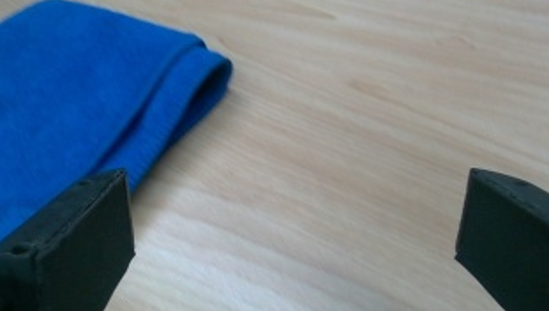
* **the surface at column 117, row 69 z distance from camera:** 19.9 centimetres
* **distance between the surface at column 110, row 83 and the surface at column 117, row 69:** 0.9 centimetres
* **direct distance the surface at column 489, row 30–the surface at column 96, row 68:** 22.6 centimetres
* **camera range to the surface at column 37, row 9:** 24.0 centimetres
* **measured depth of the surface at column 96, row 68:** 20.4 centimetres
